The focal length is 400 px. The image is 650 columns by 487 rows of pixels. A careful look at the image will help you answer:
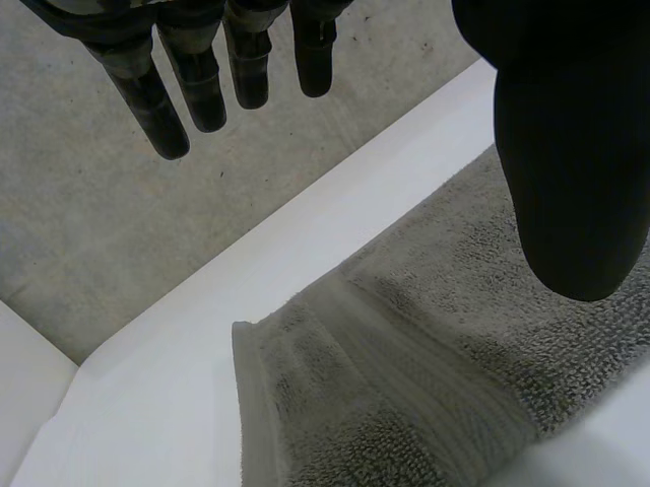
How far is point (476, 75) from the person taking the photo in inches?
24.98

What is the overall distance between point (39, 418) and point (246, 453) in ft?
1.270

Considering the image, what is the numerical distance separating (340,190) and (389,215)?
0.591 feet

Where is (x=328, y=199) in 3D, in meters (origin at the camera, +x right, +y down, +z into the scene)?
(0.003, -0.064, 0.540)

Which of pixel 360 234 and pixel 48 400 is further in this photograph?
pixel 48 400

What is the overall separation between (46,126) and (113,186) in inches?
4.40

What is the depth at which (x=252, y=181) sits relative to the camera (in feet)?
2.124

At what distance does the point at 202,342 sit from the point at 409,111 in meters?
0.541

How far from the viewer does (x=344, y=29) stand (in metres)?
0.645

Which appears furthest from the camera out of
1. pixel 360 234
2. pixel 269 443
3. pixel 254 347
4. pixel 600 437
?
pixel 360 234

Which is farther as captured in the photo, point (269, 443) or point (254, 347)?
point (254, 347)

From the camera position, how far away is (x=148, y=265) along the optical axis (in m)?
0.623

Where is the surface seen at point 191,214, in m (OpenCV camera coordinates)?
(-0.212, -0.051, 0.628)

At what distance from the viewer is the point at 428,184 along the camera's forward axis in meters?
0.386

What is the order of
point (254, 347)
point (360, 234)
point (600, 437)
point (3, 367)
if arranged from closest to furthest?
point (600, 437)
point (254, 347)
point (360, 234)
point (3, 367)

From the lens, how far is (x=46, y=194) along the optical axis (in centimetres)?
55.8

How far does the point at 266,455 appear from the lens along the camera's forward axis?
0.204 meters

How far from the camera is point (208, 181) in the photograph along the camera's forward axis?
0.625 metres

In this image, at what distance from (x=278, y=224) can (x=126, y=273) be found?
254mm

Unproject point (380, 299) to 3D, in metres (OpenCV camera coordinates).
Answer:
(0.028, 0.028, 0.207)

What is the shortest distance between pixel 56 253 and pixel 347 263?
18.74 inches

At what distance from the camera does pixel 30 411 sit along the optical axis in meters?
0.459
